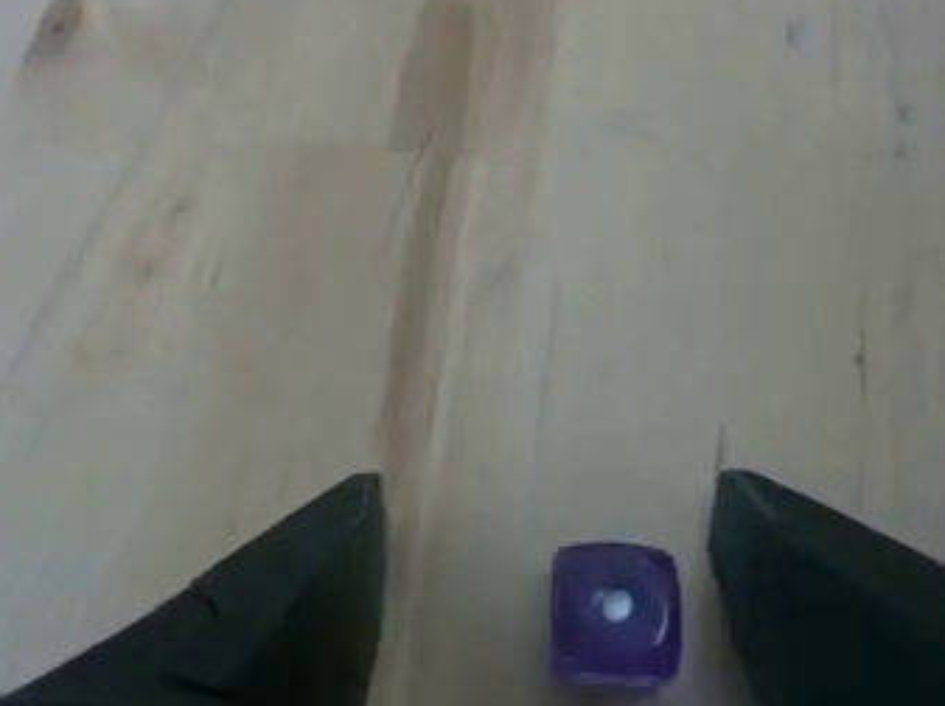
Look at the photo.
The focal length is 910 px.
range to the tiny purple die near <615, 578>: 9.2 centimeters
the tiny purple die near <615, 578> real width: 1.3 centimeters
